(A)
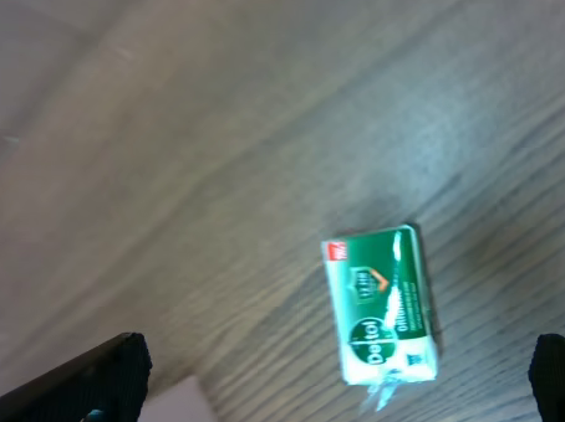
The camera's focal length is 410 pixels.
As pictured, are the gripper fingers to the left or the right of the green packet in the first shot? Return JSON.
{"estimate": "left"}
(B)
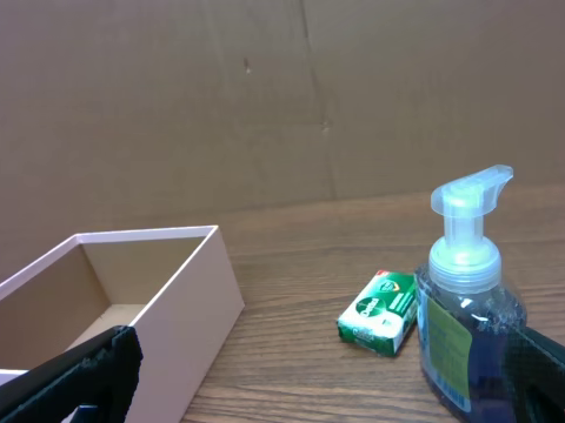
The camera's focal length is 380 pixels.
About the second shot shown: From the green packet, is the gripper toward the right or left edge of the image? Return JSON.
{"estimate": "left"}
